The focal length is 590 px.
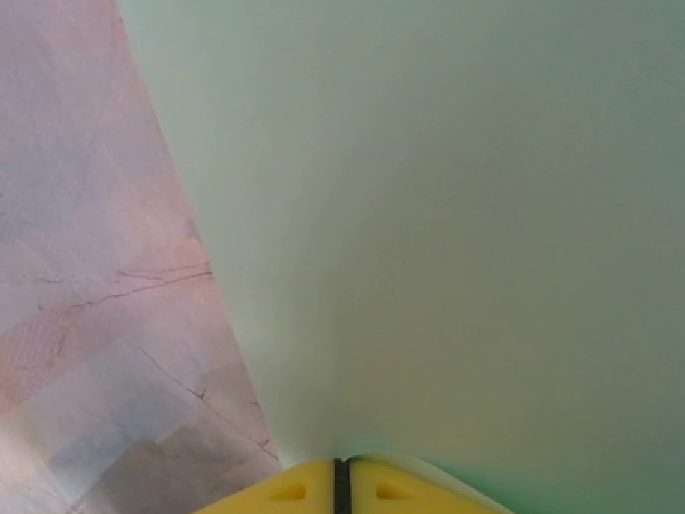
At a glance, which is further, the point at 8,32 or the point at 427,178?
the point at 8,32

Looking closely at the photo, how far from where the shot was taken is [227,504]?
2.91 inches

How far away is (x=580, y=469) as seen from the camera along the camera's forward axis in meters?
0.068

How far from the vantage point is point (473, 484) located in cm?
7.9

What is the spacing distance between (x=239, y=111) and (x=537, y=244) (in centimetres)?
3.9

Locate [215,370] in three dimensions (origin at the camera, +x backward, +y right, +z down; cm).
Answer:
(-10.3, -2.2, 2.0)

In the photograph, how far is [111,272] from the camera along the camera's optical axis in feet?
0.353

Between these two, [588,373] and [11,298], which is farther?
[11,298]

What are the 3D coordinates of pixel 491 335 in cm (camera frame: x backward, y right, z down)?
(-6.7, 1.7, 0.9)

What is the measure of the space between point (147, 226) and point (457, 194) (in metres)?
0.054

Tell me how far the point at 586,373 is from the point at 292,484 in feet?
0.137

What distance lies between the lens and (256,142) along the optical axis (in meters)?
0.074

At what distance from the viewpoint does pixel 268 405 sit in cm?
9.8

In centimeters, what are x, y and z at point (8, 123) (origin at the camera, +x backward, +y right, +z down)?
(-10.5, -6.0, -2.4)

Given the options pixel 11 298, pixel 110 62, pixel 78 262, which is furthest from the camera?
pixel 11 298

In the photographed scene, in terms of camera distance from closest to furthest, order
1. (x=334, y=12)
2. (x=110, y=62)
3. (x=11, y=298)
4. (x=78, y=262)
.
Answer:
(x=334, y=12), (x=110, y=62), (x=78, y=262), (x=11, y=298)

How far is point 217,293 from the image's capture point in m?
0.092

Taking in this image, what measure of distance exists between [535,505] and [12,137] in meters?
0.105

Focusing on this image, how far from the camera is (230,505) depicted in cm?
7.4

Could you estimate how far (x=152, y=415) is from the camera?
0.125 m

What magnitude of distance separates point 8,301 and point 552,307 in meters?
0.130

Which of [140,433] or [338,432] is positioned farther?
[140,433]

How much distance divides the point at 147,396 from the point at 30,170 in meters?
0.050
